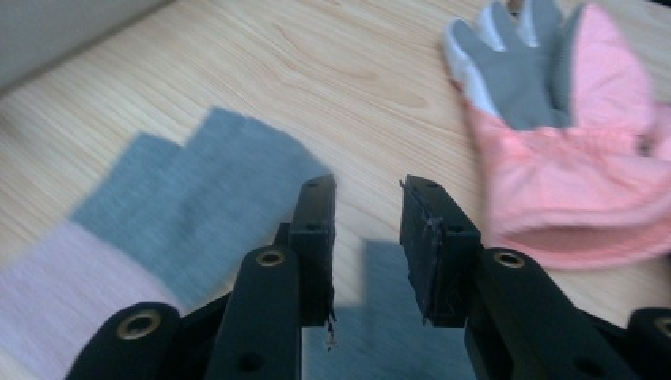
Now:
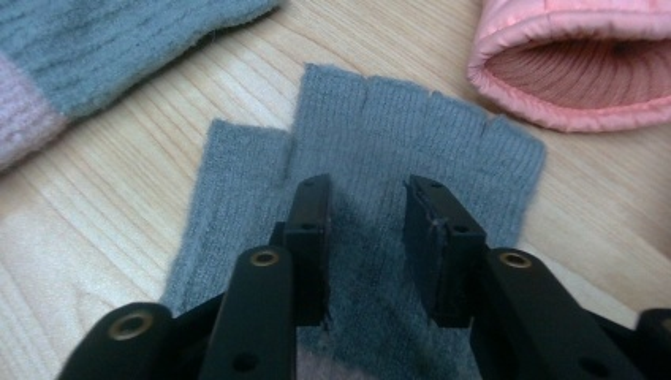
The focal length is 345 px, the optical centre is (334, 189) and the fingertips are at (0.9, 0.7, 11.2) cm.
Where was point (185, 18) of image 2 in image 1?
[266, 210]
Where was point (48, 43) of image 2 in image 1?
[170, 250]
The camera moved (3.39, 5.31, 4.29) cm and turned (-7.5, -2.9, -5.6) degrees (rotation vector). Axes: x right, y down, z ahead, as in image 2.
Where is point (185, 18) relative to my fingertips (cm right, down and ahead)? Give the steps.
Same point in image 1: (266, 210)
Lens distortion: small
With the camera's turn undone = (266, 210) rotated by (7.5, 2.9, 5.6) degrees = (284, 159)
Parallax in y = 159 - 18 = 141 px
Pixels from centre = 159 - 189 = -30 px
Depth = (focal length × move down - pixels from centre × move ahead) / parallax = (345 × 5.31 - (-30) × 4.29) / 141 = (1831.95 - (-128.7)) / 141 = 1960.65 / 141 = 13.9 cm
Right of the camera = (x - centre x) × depth / focal length = (185 - 334) × 13.9 / 345 = -6.0 cm
Down from the camera = (y - centre y) × depth / focal length = (18 - 189) × 13.9 / 345 = -6.9 cm
Offset = (right, down, depth) - fingertips = (-6.0, -6.9, 13.9) - (0.9, 0.7, 11.2) = (-6.9, -7.6, 2.7) cm
Is that point where the fingertips would close? no
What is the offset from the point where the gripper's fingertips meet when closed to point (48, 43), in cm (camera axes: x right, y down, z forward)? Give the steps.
Same point in image 1: (170, 250)
Lens distortion: small
With the camera's turn undone = (170, 250) rotated by (7.5, 2.9, 5.6) degrees = (190, 189)
Parallax in y = 189 - 43 = 146 px
Pixels from centre = 189 - 189 = 0 px
Depth = (focal length × move down - pixels from centre × move ahead) / parallax = (345 × 5.31 - 0 × 4.29) / 146 = (1831.95 - 0) / 146 = 1831.95 / 146 = 12.5 cm
Right of the camera = (x - centre x) × depth / focal length = (48 - 334) × 12.5 / 345 = -10.4 cm
Down from the camera = (y - centre y) × depth / focal length = (43 - 189) × 12.5 / 345 = -5.3 cm
Offset = (right, down, depth) - fingertips = (-10.4, -5.3, 12.5) - (0.9, 0.7, 11.2) = (-11.3, -6.0, 1.3) cm
Is that point where the fingertips would close? no
